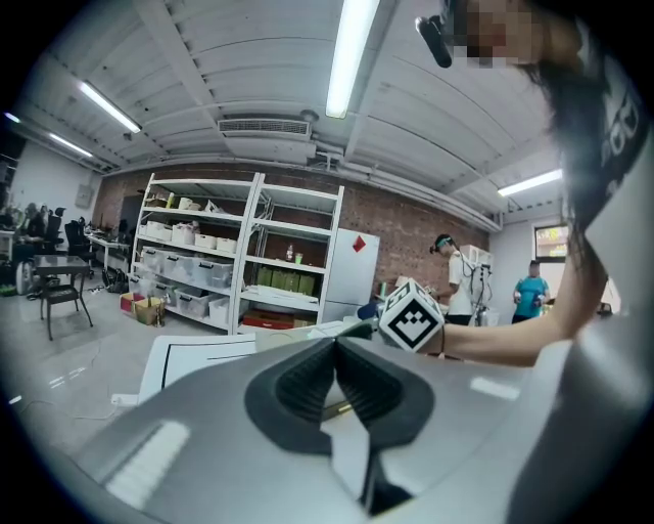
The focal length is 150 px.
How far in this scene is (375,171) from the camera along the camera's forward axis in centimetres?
196.7

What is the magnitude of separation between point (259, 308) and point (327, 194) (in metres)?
1.817

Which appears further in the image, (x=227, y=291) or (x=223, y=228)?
(x=223, y=228)

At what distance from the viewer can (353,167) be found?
6.394ft

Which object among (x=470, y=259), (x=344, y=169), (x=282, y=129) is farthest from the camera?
(x=470, y=259)

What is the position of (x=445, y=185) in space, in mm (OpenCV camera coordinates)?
(2124, -1403, 2306)

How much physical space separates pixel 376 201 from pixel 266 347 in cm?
256.7

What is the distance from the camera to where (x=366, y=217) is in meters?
2.393

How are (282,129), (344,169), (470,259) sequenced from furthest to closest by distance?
(470,259)
(344,169)
(282,129)

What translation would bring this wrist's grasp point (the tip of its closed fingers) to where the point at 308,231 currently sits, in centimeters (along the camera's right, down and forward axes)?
(-25.6, -38.2, 157.3)

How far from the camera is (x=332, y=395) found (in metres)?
0.264

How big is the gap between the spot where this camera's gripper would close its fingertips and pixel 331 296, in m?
1.628

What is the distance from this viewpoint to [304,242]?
2.229 metres

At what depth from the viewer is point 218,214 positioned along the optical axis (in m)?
1.518

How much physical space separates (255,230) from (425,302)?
7.679ft

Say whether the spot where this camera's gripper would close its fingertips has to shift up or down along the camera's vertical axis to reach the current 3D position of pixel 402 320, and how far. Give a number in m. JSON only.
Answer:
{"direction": "down", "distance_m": 0.025}

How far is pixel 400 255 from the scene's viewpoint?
97.13 inches

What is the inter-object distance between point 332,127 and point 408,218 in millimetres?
1873

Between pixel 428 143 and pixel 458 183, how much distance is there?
40.65 inches

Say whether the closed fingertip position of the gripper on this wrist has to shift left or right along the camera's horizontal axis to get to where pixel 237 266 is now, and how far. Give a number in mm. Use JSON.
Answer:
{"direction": "left", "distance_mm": 1021}

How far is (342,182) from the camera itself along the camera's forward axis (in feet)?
7.687

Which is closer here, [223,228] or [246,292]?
[246,292]

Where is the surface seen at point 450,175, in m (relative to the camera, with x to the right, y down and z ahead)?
(2.005, -1.440, 2.003)

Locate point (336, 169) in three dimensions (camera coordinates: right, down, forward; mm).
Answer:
(94, -1372, 2099)

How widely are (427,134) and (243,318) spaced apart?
3.234m

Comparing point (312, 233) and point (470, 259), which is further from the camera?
point (470, 259)

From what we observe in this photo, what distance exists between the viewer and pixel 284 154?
194.4 cm
